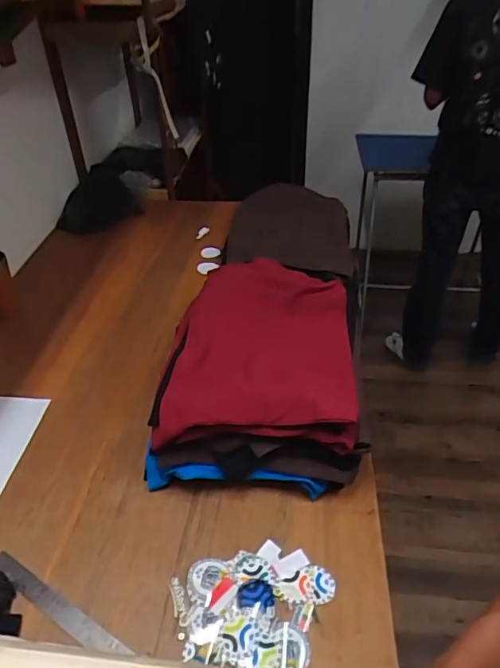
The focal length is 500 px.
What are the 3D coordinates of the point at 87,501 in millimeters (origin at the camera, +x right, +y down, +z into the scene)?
(-262, 270, 814)

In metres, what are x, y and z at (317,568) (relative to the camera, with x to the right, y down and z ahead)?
(0.097, 0.338, 0.725)

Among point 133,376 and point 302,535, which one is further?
point 133,376

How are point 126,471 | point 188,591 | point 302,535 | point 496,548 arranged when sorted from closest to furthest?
point 188,591 → point 302,535 → point 126,471 → point 496,548

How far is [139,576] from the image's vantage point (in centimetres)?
71.5

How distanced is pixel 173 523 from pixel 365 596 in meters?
0.299

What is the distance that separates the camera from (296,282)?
3.582 feet

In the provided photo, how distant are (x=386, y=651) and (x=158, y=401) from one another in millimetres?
476

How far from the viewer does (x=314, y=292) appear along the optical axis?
1103mm

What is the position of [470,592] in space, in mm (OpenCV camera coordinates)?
(638, 748, 1456)

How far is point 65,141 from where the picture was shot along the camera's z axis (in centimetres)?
155.3

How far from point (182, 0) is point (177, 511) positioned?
1745mm

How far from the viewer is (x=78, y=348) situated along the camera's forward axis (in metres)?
1.095

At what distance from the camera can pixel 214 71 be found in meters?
1.911

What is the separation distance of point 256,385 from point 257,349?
10.7cm

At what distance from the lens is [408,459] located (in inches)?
72.38

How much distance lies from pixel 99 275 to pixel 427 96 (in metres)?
1.413

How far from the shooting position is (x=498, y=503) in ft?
5.658

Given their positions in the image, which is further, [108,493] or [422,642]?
[422,642]

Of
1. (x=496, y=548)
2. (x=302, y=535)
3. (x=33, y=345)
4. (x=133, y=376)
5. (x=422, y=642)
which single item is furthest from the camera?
(x=496, y=548)

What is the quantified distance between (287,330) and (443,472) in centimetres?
113.4

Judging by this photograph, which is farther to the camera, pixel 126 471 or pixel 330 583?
pixel 126 471

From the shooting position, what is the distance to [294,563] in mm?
734
